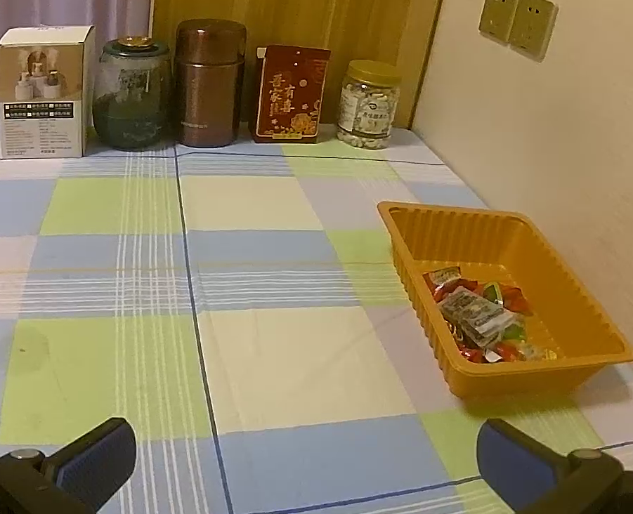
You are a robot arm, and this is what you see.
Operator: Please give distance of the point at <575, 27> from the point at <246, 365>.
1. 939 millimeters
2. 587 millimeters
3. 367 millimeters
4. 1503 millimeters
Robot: 2. 587 millimeters
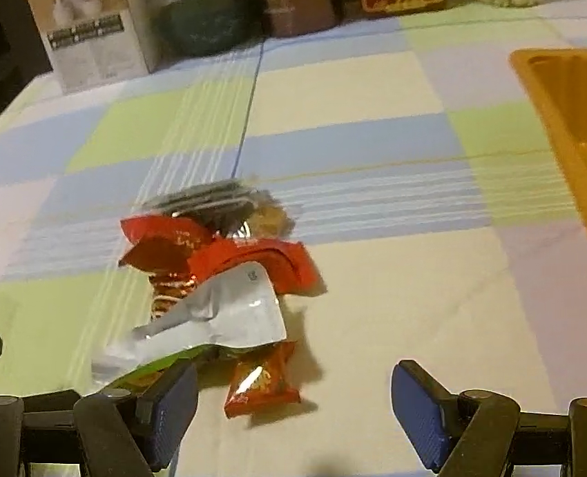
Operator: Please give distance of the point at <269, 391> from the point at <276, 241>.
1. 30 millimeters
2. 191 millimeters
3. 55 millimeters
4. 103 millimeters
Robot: 4. 103 millimeters
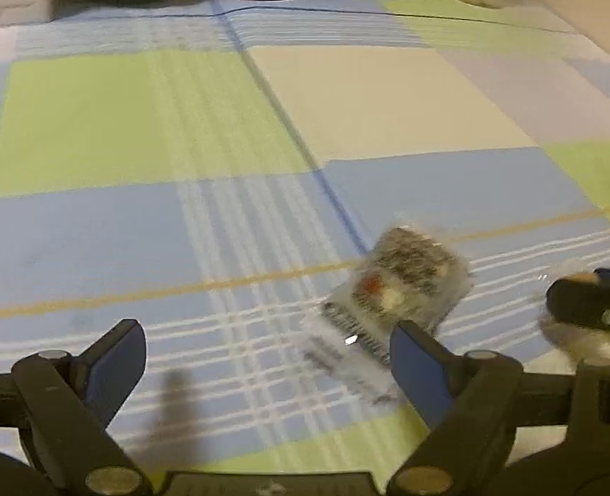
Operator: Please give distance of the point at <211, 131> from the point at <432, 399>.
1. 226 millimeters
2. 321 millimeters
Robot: 1. 226 millimeters
